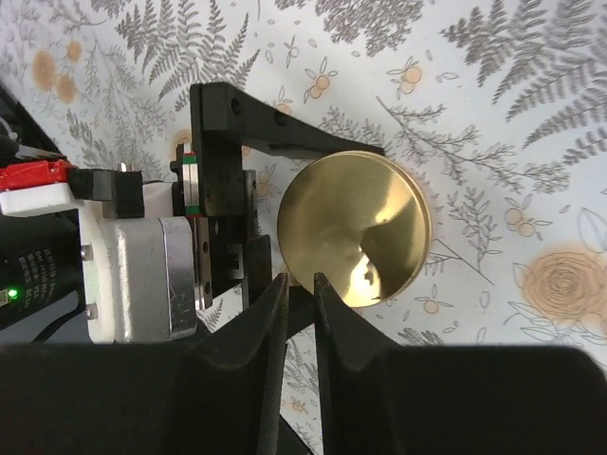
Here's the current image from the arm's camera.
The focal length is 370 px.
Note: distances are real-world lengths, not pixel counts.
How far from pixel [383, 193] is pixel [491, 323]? 12.1 cm
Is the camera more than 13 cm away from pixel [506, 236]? yes
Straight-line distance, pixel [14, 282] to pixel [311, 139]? 15.3 cm
